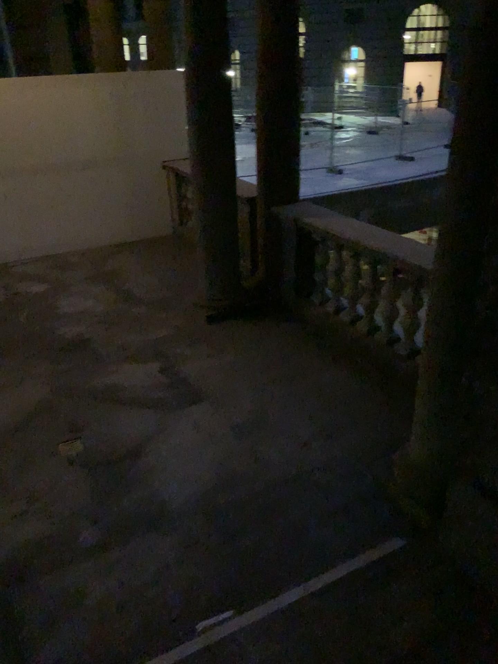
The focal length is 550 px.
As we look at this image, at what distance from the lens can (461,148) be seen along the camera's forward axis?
2.23m

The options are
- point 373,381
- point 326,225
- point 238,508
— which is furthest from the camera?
point 326,225

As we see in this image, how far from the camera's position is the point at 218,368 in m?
4.44

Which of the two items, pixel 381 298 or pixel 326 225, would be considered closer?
pixel 381 298

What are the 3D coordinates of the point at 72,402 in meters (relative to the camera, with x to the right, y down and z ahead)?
(-1.30, 0.57, 4.08)

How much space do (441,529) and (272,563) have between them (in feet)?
2.76

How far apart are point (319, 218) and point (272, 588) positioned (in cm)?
305

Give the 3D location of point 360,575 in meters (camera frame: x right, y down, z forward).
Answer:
(0.51, 1.13, 2.48)

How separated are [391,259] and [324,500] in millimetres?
1783

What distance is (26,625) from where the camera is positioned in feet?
8.00

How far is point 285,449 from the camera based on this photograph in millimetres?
3533

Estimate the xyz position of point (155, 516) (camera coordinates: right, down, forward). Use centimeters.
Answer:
(-51, 106, 303)

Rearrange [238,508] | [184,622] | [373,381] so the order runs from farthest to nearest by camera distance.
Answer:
1. [373,381]
2. [238,508]
3. [184,622]

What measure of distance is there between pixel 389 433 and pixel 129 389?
6.38ft

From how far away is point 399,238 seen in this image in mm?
3945

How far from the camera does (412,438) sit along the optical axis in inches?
118

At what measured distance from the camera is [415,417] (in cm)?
291

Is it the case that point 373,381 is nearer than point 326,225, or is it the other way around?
point 373,381

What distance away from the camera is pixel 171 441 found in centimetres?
364

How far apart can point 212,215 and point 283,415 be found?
1.99 meters

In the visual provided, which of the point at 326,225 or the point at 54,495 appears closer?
the point at 54,495

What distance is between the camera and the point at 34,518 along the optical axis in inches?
119

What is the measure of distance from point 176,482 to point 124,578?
27.6 inches
